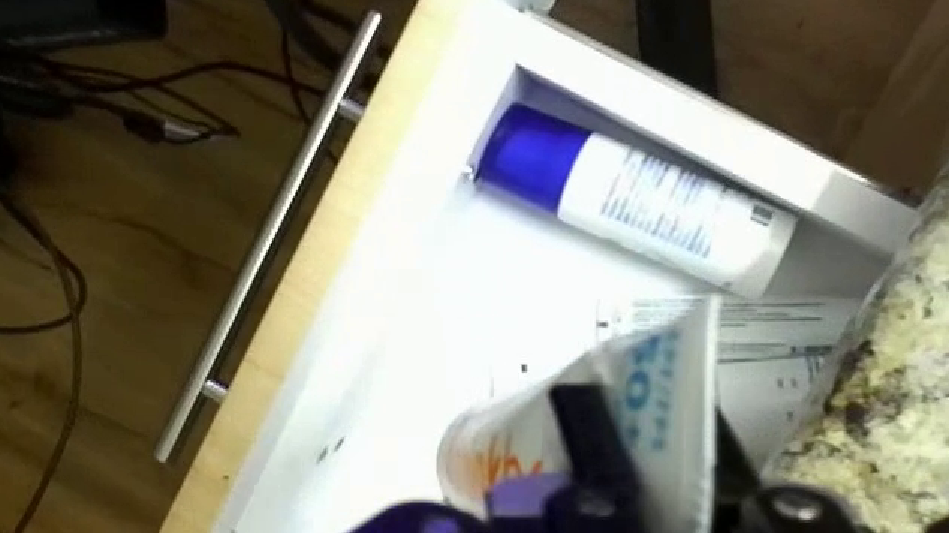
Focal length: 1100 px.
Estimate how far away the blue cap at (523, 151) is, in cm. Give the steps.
True size ≈ 3.4 cm
Opposite edges: (489, 137), (569, 171)
Size in pixels = √((569 − 489)² + (171 − 137)²) = 87 px
Depth = focal length × true size / size in pixels = 1100 × 3.4 / 87 = 43.0 cm
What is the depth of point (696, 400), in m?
0.14
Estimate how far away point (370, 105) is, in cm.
38.8
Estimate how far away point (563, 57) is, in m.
0.40
